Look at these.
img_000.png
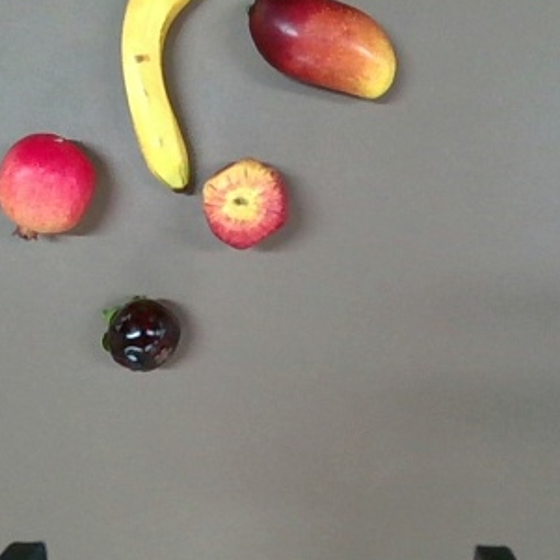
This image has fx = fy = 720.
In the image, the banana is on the left.
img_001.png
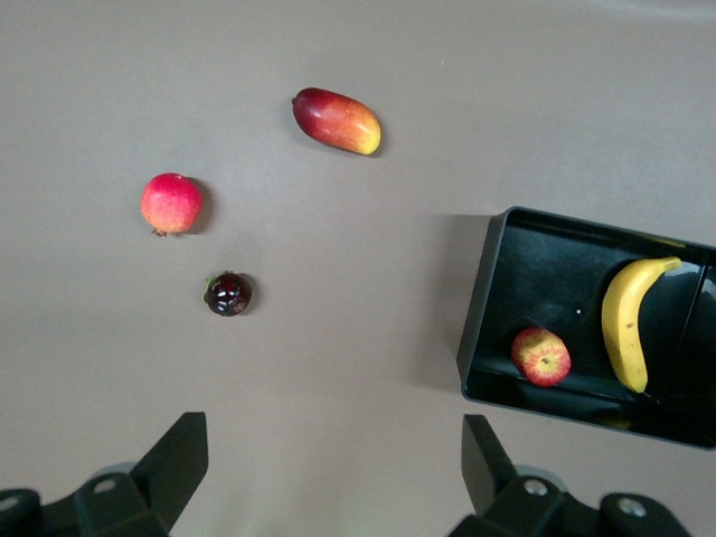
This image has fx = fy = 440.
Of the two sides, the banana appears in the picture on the right.
